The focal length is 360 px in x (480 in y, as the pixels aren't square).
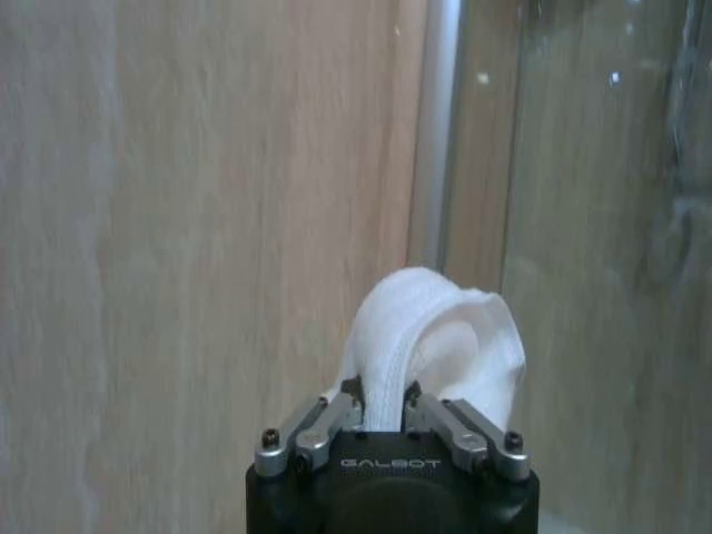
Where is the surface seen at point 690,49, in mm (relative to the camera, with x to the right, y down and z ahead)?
(351, -176, 385)

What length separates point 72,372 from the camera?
0.553 feet

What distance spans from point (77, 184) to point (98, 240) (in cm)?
2.1

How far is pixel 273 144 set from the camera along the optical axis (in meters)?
0.254

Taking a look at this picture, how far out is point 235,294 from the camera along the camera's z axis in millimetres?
241

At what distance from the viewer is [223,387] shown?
24.1 cm

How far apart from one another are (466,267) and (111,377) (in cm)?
38.1

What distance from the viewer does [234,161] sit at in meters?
0.229

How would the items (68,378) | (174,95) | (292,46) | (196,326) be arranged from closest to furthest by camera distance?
(68,378) → (174,95) → (196,326) → (292,46)

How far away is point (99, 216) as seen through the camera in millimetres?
170

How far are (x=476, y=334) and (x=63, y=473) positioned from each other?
22.4 cm

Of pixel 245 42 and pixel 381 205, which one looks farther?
pixel 381 205

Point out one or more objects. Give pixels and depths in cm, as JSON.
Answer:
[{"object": "beige tiled wall", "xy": [200, 223], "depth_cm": 21.4}, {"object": "towel", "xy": [438, 348], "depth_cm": 21.2}]

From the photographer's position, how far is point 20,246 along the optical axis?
148 mm

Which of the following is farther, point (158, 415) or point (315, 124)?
point (315, 124)

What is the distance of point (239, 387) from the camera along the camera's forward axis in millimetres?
253

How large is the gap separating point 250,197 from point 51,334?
0.120 metres

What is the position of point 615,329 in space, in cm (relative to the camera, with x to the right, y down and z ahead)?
(28.8, 5.0, 40.6)
